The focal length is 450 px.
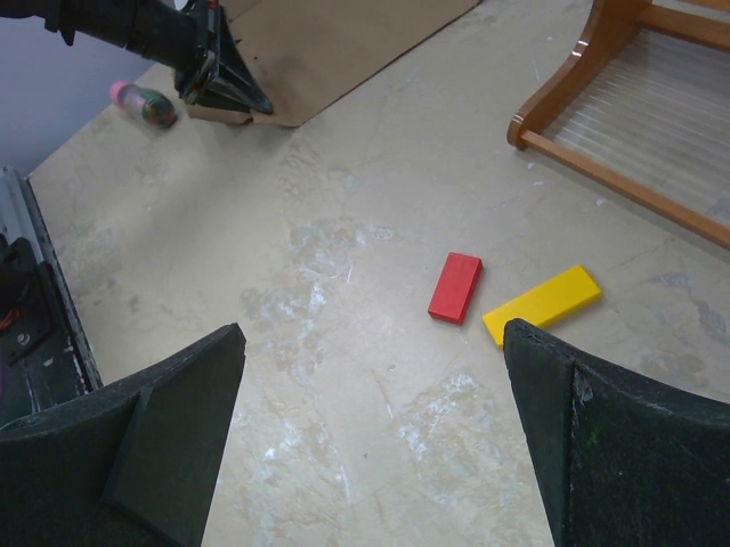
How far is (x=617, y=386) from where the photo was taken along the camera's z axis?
8.6 centimetres

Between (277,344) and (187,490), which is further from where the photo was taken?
(277,344)

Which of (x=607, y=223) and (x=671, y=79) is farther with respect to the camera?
(x=671, y=79)

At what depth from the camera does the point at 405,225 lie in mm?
433

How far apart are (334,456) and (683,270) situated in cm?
30.6

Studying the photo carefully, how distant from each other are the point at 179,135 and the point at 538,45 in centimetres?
47.6

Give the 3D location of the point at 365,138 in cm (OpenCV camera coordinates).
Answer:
(-0.8, -15.7, 49.9)

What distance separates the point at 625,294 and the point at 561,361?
0.919 ft

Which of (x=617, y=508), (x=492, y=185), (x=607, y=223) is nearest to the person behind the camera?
(x=617, y=508)

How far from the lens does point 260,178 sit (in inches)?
20.90

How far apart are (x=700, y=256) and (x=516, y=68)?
0.264 metres

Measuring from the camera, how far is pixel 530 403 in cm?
12.2

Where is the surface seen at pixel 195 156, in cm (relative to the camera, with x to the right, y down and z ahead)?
(-23.5, -16.3, 59.2)

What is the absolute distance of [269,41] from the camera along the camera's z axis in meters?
0.645

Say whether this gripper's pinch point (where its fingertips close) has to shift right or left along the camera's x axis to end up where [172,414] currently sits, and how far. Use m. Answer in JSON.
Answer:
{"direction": "left", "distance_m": 0.043}

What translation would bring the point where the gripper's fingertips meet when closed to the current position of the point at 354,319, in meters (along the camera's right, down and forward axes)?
(-0.016, 0.021, 0.260)

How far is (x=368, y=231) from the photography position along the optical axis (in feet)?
1.459

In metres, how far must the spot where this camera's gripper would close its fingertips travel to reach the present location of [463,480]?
0.229

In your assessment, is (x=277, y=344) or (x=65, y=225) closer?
(x=277, y=344)

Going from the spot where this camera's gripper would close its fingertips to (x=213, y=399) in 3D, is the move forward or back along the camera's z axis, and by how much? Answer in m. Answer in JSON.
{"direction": "back", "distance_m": 0.027}

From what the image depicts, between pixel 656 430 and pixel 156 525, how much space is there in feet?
0.310

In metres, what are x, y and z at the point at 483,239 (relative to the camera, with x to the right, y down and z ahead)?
(0.098, -0.035, 0.399)

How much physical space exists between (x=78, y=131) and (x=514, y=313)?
78.9 centimetres

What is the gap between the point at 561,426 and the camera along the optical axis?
0.337 ft

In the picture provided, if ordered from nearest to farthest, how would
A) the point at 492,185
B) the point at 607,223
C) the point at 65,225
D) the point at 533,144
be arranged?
the point at 607,223
the point at 533,144
the point at 492,185
the point at 65,225

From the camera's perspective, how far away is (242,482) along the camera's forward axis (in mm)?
381

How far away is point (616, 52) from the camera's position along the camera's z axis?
0.423 meters
